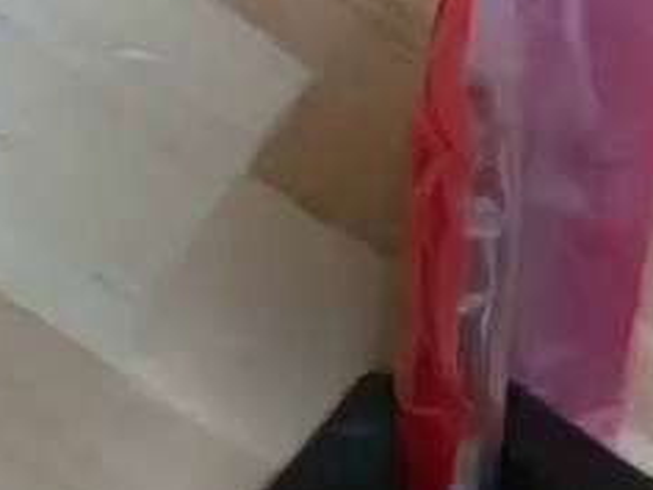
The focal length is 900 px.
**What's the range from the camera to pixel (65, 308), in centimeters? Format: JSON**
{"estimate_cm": 11.2}

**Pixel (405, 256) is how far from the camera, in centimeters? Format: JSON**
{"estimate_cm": 10.5}

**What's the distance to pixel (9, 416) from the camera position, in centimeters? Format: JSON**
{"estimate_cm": 11.8}

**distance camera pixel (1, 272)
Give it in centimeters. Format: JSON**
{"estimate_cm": 11.1}

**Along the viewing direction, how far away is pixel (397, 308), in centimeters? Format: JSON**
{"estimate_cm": 10.7}

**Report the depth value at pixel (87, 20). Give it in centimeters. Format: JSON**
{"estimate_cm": 10.0}

